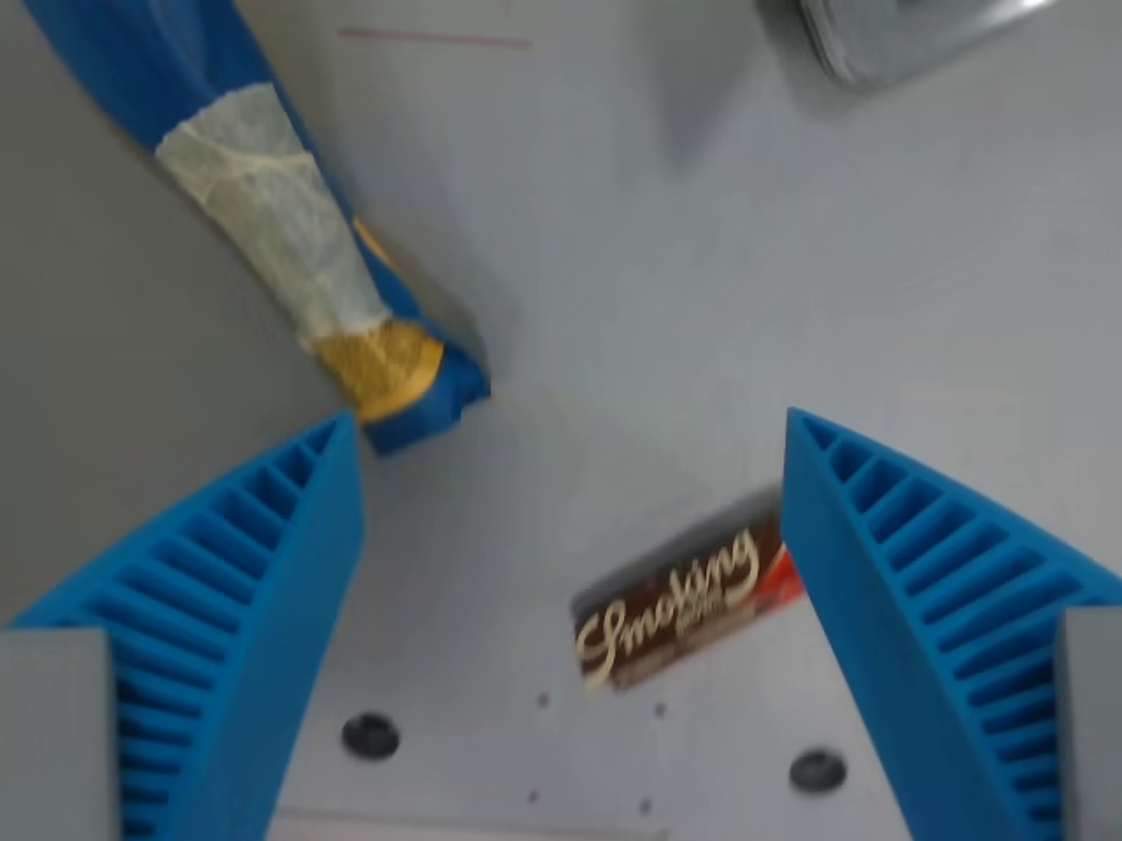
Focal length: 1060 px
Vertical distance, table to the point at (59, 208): 0.00 meters
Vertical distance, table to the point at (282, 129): 0.03 meters
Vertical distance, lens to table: 0.27 meters
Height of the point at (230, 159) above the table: 0.03 meters
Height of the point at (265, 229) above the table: 0.03 meters
